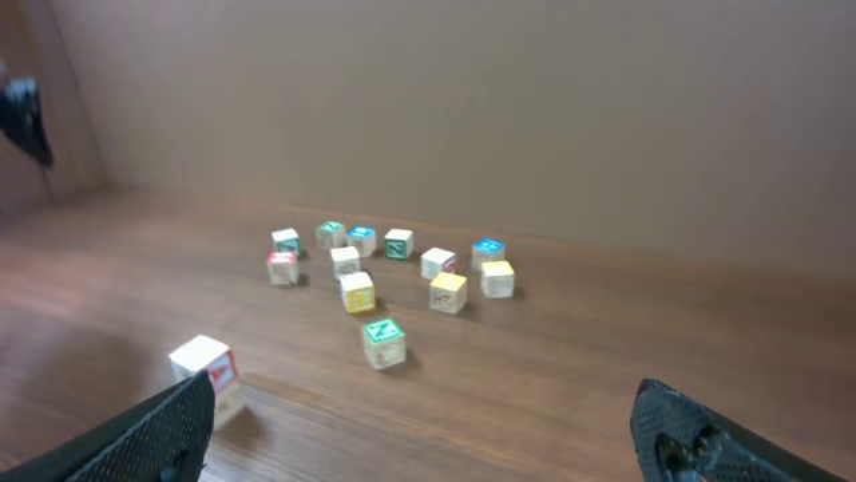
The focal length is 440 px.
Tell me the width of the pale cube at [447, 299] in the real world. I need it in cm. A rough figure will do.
4
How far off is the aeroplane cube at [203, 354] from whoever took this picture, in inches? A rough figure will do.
12
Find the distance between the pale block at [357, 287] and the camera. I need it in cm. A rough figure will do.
45
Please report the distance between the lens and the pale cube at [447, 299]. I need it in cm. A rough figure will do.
45
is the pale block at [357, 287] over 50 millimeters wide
no
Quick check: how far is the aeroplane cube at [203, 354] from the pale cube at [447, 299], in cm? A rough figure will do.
23
